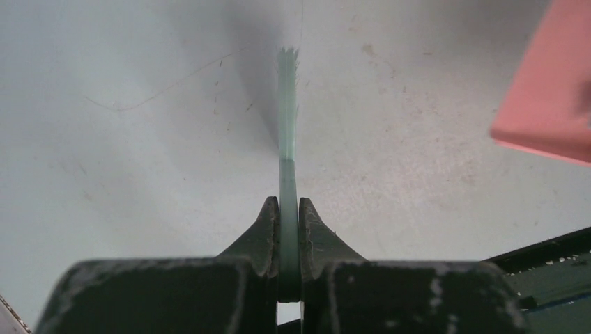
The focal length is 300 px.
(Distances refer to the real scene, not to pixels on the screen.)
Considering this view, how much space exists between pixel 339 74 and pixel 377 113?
5.3 centimetres

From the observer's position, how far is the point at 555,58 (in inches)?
7.77

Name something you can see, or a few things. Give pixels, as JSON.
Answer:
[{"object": "teal-green bristle brush", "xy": [287, 118]}]

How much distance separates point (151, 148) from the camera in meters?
0.31

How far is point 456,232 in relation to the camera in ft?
1.10

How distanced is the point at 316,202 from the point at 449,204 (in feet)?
0.47

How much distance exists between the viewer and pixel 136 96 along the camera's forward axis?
0.29 meters

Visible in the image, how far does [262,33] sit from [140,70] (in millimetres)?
122

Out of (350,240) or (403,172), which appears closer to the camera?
(403,172)

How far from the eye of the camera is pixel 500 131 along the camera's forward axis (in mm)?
211

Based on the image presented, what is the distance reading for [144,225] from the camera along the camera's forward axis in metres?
0.33

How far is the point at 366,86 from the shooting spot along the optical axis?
28.7 cm

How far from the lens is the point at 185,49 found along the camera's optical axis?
0.28 meters

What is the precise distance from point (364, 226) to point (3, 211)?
1.314 feet

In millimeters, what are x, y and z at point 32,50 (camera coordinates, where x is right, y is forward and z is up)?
(-248, 278, 110)

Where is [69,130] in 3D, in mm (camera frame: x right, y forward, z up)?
(-231, 301, 38)

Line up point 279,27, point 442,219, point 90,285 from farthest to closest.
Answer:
1. point 442,219
2. point 279,27
3. point 90,285
